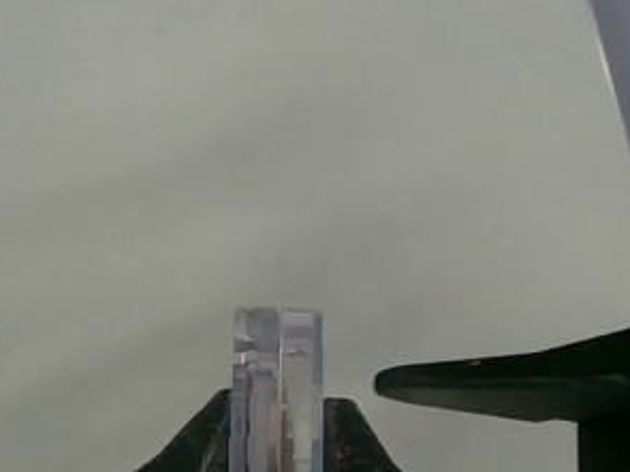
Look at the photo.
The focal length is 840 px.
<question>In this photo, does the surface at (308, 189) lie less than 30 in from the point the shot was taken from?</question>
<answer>yes</answer>
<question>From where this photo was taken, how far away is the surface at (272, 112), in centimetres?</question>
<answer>48.8</answer>
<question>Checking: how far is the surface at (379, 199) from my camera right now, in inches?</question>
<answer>20.8</answer>
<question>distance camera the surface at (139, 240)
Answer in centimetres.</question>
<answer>42.2</answer>
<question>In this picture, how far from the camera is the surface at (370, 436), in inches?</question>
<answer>4.6</answer>
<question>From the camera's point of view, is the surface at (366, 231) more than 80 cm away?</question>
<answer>no</answer>
